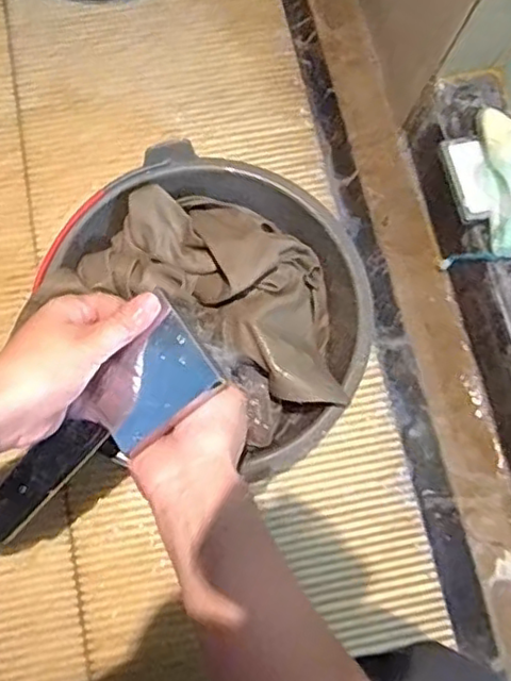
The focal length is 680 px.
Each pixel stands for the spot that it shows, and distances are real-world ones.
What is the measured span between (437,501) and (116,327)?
449mm

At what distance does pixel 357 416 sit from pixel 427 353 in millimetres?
113

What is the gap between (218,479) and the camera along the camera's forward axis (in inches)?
15.53

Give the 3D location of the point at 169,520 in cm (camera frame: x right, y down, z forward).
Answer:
(-4.9, 10.1, 38.8)

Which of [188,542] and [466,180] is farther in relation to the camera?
[466,180]

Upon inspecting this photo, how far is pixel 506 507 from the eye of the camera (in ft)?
2.361

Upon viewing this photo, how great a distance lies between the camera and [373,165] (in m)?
0.791

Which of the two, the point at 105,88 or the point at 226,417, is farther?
the point at 105,88

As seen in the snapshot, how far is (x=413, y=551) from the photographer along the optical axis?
2.264 ft

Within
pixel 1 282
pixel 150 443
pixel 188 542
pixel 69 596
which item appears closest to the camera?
pixel 188 542

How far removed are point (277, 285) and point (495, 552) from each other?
365 mm

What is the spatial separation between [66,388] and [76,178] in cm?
42.6

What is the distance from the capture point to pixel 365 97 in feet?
2.632

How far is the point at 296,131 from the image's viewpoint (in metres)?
0.779

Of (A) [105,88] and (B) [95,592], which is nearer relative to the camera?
(B) [95,592]

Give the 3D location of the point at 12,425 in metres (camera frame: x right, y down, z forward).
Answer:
(-0.137, 0.047, 0.373)

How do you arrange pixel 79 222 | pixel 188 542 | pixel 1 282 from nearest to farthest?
pixel 188 542 → pixel 79 222 → pixel 1 282

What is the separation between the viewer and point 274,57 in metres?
0.791

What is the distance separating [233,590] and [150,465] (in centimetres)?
8.9

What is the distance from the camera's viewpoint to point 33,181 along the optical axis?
0.742 meters

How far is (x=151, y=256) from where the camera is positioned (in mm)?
566

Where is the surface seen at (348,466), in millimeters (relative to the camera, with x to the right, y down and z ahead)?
(92, 126, 706)

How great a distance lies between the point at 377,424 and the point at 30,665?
406mm
